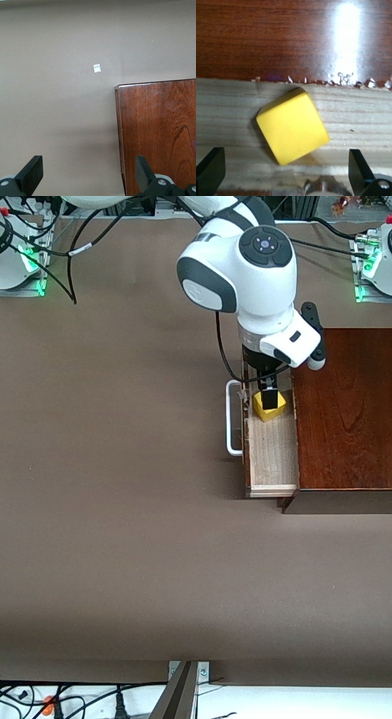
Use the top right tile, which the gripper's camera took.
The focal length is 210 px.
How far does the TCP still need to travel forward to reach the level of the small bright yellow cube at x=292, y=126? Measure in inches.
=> 0.7 inches
